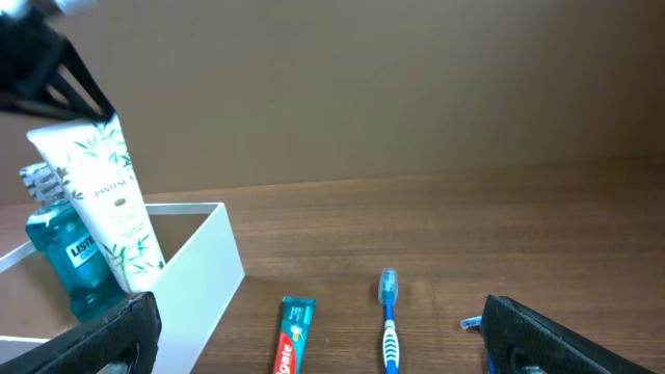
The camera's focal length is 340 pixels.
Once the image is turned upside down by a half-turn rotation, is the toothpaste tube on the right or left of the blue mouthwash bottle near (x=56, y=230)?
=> left
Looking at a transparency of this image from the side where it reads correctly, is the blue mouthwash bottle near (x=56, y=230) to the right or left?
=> left
